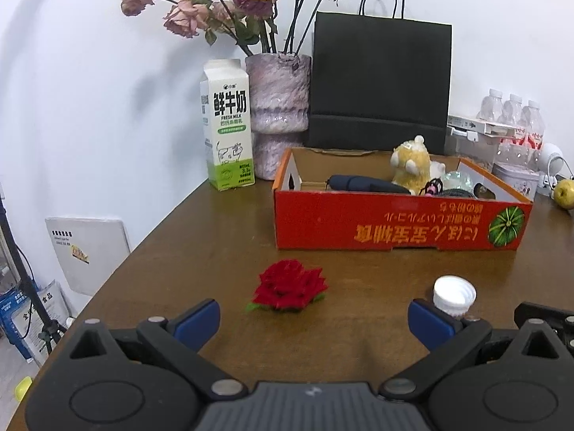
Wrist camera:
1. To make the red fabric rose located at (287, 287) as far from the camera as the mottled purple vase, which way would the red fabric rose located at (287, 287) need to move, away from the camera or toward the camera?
away from the camera
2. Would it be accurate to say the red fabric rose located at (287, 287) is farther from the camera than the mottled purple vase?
no
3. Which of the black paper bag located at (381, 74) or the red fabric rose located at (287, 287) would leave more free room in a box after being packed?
the red fabric rose
